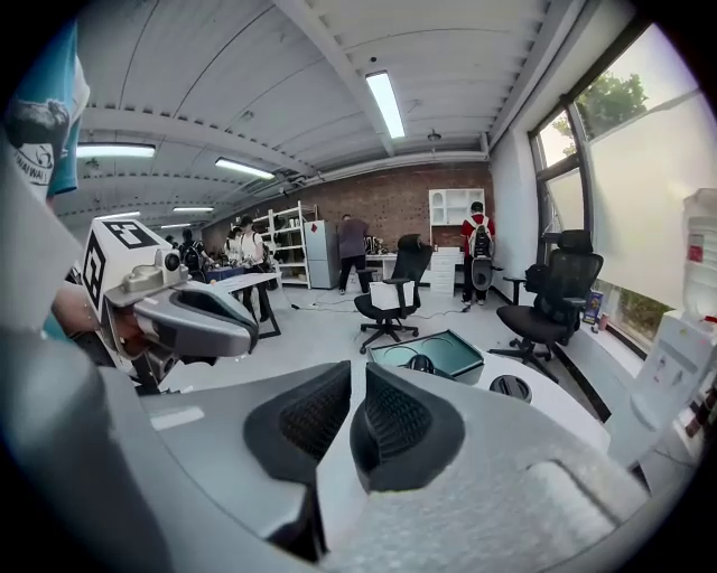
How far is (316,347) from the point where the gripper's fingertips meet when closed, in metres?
1.776

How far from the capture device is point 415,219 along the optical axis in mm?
3131

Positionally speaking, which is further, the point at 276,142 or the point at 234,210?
the point at 234,210

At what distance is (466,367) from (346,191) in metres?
3.863

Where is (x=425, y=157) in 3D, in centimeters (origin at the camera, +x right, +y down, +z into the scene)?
(118.8, -217.9, 249.2)

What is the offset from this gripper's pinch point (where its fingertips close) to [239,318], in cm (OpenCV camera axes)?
(-9.0, -2.2, 1.4)

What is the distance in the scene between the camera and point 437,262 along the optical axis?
2610 millimetres

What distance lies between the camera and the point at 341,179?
3447mm

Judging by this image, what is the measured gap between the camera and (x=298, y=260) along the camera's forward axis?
4.290 metres

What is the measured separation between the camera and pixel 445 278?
8.567 feet

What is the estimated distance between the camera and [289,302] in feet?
9.876

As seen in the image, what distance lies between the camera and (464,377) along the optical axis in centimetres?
29.6

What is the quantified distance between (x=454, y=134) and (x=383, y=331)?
10.840 feet

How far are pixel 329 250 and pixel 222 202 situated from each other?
4212 millimetres

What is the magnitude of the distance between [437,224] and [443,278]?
3.228ft

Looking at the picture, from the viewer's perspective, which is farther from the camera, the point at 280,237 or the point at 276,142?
the point at 280,237

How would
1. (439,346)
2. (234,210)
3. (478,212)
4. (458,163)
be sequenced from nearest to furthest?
(439,346) → (478,212) → (458,163) → (234,210)

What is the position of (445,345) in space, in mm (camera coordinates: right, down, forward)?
(220, 164, 384)

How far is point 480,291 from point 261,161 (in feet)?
14.786

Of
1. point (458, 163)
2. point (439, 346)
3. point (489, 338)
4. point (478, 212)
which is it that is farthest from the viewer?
point (458, 163)

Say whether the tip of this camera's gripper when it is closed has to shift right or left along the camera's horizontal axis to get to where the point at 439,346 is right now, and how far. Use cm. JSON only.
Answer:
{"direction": "right", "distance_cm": 21.1}

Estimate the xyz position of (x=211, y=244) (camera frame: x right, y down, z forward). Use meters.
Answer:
(-6.146, -1.507, 5.730)

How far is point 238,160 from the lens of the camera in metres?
2.389

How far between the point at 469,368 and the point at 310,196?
4.389 m

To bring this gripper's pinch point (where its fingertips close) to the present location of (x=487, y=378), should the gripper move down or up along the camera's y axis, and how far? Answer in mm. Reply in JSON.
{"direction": "down", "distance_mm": 169}

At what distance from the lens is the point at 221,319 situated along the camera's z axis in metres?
0.108

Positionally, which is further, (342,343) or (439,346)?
(342,343)
